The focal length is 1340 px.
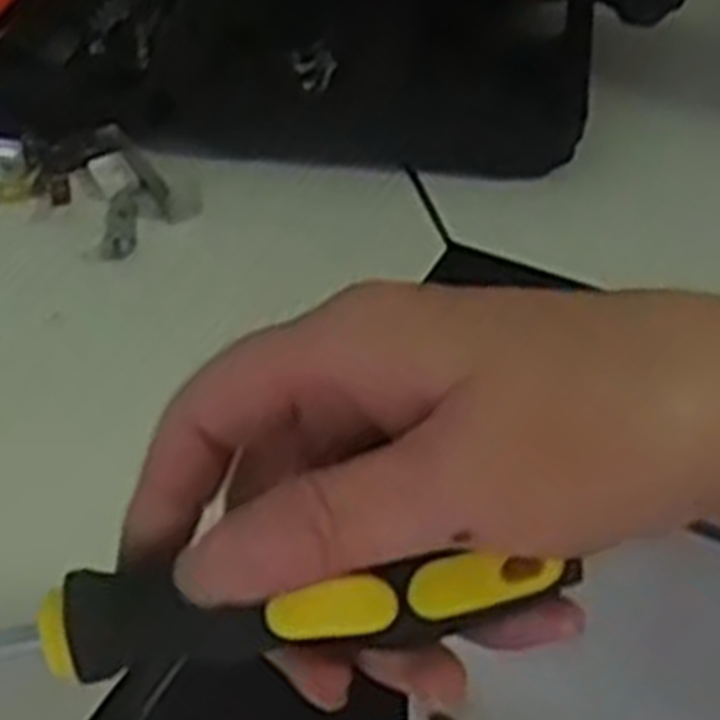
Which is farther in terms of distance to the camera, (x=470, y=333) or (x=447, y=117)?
(x=447, y=117)

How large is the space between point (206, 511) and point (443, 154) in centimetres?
29.3

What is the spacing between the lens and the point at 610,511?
0.233m

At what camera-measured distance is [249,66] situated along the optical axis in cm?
58.3

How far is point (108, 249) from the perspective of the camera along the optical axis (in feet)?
1.660

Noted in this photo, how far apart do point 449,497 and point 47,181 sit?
361mm

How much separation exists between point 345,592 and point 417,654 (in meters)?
0.023

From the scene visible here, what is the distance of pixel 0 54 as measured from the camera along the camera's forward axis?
587 mm

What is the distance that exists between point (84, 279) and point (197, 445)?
0.250 meters

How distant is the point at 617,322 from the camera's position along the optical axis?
24.1 cm

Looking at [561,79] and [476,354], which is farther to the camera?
[561,79]

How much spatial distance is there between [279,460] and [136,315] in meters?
0.227

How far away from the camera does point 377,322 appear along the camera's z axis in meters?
0.243

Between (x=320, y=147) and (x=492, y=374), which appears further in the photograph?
(x=320, y=147)

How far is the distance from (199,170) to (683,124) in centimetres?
21.8

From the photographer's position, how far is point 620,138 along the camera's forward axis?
0.620 meters

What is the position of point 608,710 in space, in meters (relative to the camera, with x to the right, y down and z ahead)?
(0.135, 0.191, 0.735)

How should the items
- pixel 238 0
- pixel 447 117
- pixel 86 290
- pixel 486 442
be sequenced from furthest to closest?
pixel 238 0
pixel 447 117
pixel 86 290
pixel 486 442

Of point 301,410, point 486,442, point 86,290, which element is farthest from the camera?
point 86,290

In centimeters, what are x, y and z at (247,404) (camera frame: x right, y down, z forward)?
(-2.1, 0.8, 25.6)

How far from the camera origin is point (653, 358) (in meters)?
0.237

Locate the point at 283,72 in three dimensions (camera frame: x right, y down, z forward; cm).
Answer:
(-3.3, -12.5, 58.3)

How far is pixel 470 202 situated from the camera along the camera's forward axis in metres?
0.521
